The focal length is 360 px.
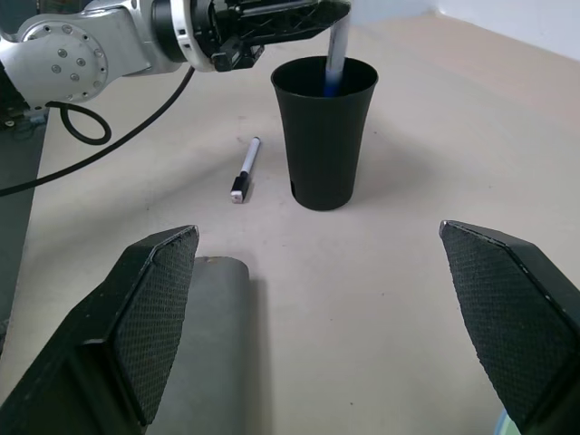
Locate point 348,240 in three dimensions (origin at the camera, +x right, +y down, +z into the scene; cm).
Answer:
(5.4, 2.1, 30.2)

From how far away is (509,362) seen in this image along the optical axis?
7.1 centimetres

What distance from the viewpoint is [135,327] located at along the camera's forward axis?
0.208ft

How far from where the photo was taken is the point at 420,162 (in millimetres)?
375

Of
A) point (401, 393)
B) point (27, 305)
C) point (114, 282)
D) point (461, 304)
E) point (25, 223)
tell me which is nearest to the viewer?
point (114, 282)

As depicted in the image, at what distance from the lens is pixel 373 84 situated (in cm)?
25.5

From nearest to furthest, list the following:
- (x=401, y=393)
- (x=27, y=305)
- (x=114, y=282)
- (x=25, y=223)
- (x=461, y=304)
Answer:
(x=114, y=282), (x=461, y=304), (x=401, y=393), (x=27, y=305), (x=25, y=223)

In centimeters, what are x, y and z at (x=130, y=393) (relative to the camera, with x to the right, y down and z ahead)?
(-2.7, 3.1, 6.2)

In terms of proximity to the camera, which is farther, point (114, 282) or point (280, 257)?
point (280, 257)

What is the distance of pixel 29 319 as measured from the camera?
0.271 metres

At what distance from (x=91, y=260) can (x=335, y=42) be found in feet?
0.874

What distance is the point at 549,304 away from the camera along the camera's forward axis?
0.199ft

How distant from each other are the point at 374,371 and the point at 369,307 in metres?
0.045

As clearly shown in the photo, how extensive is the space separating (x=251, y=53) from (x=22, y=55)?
15.1cm

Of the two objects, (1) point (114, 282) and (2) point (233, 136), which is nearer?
(1) point (114, 282)

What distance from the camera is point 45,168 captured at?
1.369 ft

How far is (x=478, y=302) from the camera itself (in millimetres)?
83

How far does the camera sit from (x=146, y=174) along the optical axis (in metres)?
0.391

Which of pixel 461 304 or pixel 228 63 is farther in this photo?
pixel 228 63

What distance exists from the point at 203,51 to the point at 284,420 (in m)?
0.251

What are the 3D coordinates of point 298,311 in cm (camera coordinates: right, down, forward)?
(1.0, 6.7, 25.3)

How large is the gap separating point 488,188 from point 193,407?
0.312 metres

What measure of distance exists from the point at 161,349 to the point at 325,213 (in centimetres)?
26.3
